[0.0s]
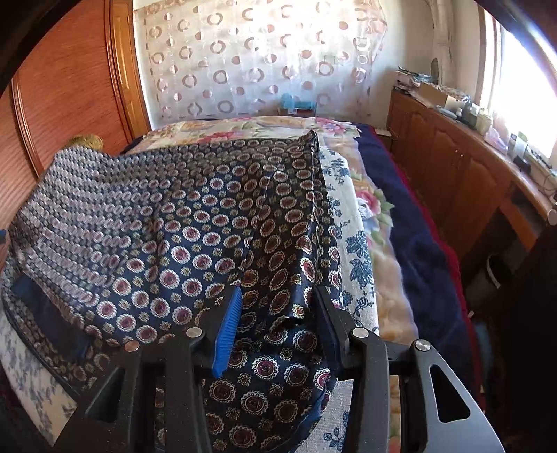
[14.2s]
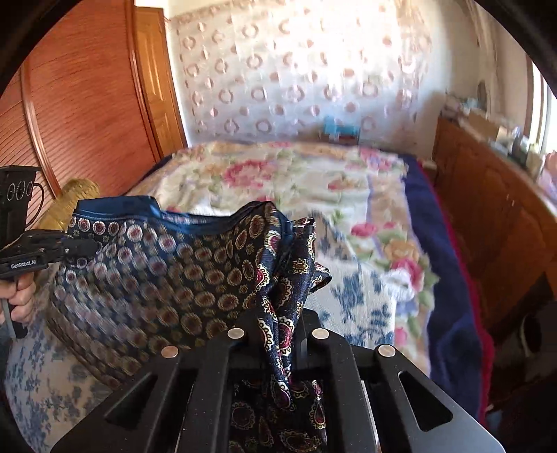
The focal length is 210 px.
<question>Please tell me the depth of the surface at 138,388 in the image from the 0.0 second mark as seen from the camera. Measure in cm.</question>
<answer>Depth: 4.6 cm.</answer>
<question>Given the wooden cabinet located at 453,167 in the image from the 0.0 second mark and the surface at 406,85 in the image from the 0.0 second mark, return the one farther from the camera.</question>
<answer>The surface at 406,85 in the image from the 0.0 second mark is farther.</answer>
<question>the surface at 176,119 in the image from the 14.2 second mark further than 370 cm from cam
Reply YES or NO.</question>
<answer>NO</answer>
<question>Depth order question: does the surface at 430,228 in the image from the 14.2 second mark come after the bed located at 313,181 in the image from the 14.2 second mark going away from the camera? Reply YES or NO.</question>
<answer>NO</answer>
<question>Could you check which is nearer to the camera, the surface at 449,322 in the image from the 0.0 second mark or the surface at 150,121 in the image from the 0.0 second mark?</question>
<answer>Closer: the surface at 449,322 in the image from the 0.0 second mark</answer>
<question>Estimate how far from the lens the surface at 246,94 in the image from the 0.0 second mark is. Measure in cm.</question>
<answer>About 160.8 cm from the camera.</answer>
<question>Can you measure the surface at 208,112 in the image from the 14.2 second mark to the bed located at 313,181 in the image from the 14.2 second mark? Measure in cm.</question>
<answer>Roughly 150.1 cm.</answer>
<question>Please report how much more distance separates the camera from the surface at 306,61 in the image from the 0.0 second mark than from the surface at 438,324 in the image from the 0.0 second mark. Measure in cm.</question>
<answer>My estimate is 97.8 cm.</answer>
